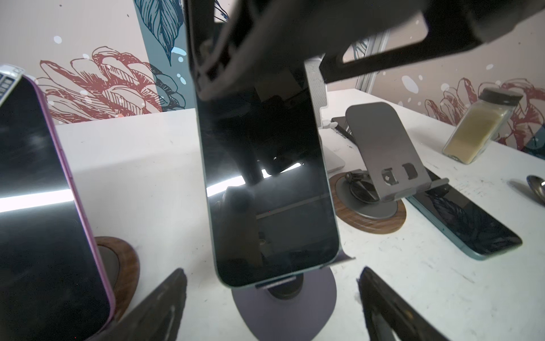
How far does the camera sit from the surface at x=51, y=78?
(A) 345 millimetres
(B) 667 millimetres
(C) 178 millimetres
(D) 1292 millimetres
Answer:
A
I want to know how far the surface at x=142, y=178 is from the surface at x=478, y=222.
(A) 196 millimetres
(B) 407 millimetres
Answer:
B
Find the depth of the surface at x=100, y=19.
(A) 523 millimetres
(B) 341 millimetres
(C) 801 millimetres
Answer:
B
